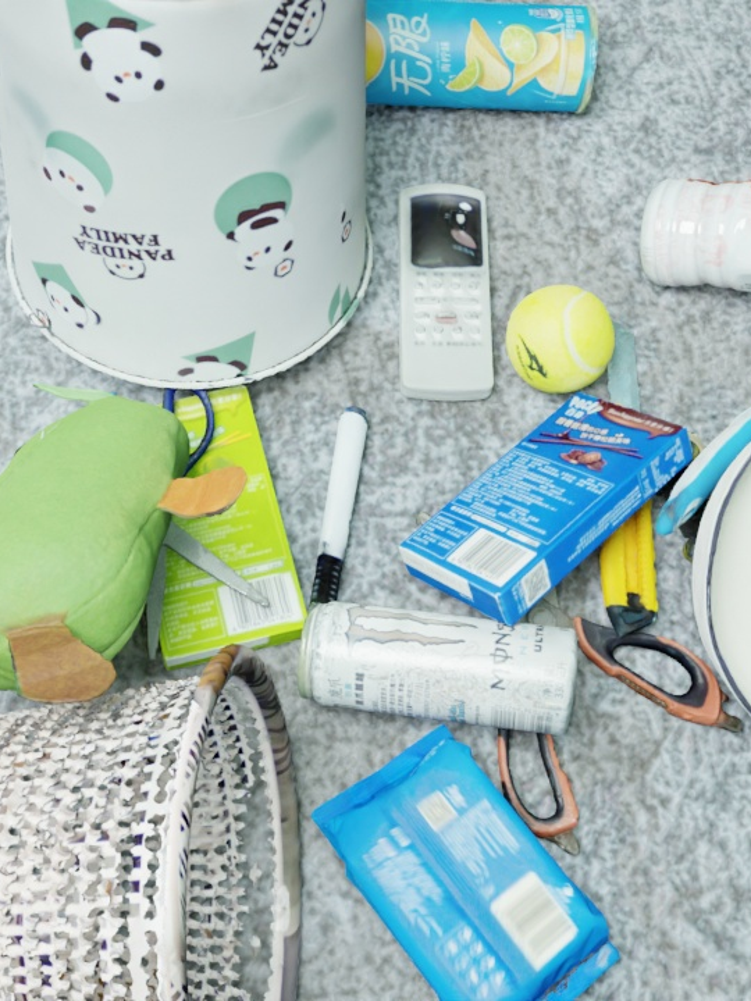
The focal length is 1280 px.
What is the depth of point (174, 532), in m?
0.720
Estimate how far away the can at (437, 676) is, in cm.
69.5
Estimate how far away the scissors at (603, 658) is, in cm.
73.3
